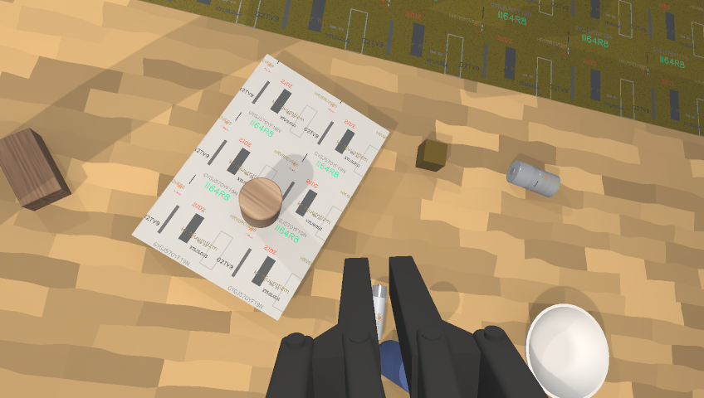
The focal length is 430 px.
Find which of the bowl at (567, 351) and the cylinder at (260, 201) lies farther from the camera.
The bowl is farther.

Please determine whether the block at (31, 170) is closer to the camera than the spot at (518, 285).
Yes

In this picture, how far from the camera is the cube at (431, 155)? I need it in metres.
Maybe 0.440 metres.

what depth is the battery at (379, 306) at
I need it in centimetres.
Estimated at 40.6 centimetres.

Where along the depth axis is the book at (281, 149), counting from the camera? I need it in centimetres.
Somewhere near 40.4 centimetres.

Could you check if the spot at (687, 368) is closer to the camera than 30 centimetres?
No

